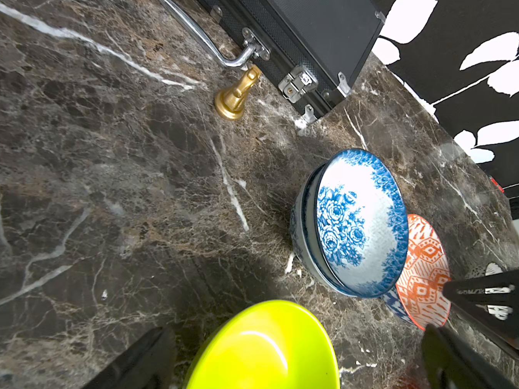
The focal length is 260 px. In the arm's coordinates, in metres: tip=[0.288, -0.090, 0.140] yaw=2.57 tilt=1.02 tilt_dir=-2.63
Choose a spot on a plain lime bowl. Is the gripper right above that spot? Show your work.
Plain lime bowl: at (262, 382)
Going straight down, the gripper lands at: (218, 325)
Gap right in the image ≈ 0.055 m
Gap up in the image ≈ -0.042 m
Image right, in the arm's axes = (cos(yaw), sin(yaw)) = (cos(2.57), sin(2.57)) = (-0.841, 0.541)
Image up, in the arm's axes = (-sin(yaw), cos(yaw)) = (-0.541, -0.841)
Move = gap right × image right + gap up × image up = 0.055 × (-0.841, 0.541) + (-0.042) × (-0.541, -0.841) = (-0.024, 0.065) m
Target = tip + move = (0.288, -0.090) + (-0.024, 0.065) = (0.264, -0.025) m
Length of the move = √((-0.024)² + 0.065²) = 0.069 m
Lined up (within 0.02 m)? 0.069 ≥ 0.02, so no
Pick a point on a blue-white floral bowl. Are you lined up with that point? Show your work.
Blue-white floral bowl: at (359, 206)
Going straight down, the gripper lands at: (218, 325)
Gap right in the image ≈ 0.144 m
Gap up in the image ≈ 0.100 m
Image right, in the arm's axes = (cos(yaw), sin(yaw)) = (cos(2.57), sin(2.57)) = (-0.841, 0.541)
Image up, in the arm's axes = (-sin(yaw), cos(yaw)) = (-0.541, -0.841)
Move = gap right × image right + gap up × image up = 0.144 × (-0.841, 0.541) + 0.100 × (-0.541, -0.841) = (-0.175, -0.006) m
Target = tip + move = (0.288, -0.090) + (-0.175, -0.006) = (0.113, -0.096) m
Length of the move = √((-0.175)² + (-0.006)²) = 0.175 m
Lined up (within 0.02 m)? 0.175 ≥ 0.02, so no
